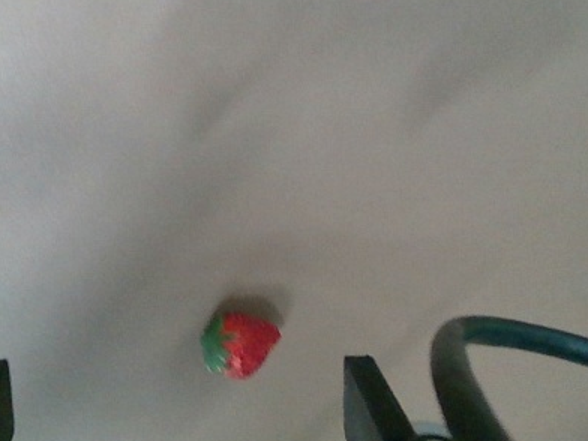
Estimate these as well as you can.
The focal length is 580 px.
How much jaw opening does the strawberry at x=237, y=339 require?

That'd be about 0.031 m.

